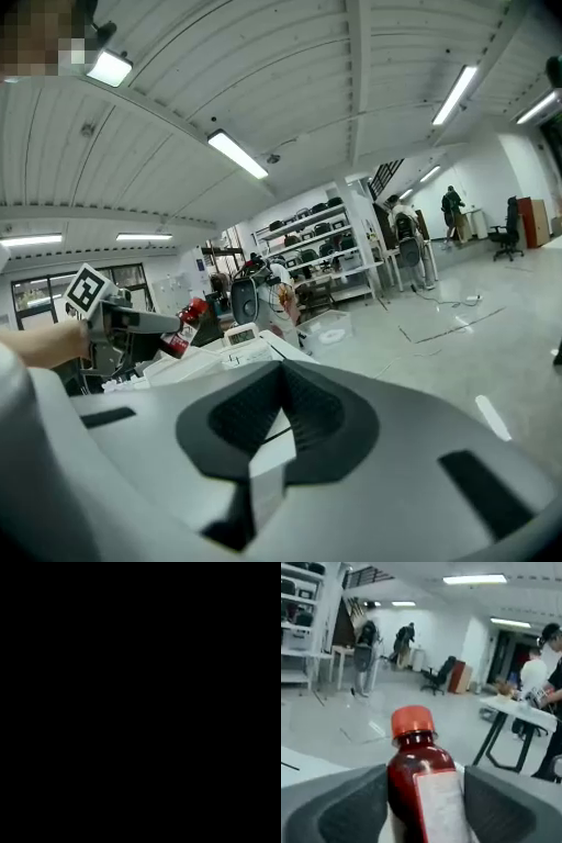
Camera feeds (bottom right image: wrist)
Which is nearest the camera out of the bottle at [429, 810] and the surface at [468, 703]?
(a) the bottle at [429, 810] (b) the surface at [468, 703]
a

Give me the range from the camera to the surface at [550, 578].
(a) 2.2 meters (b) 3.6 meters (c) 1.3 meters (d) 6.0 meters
a

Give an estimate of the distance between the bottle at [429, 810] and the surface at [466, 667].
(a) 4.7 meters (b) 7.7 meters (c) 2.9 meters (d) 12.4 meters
a

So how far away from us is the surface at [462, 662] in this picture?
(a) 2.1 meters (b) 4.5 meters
b

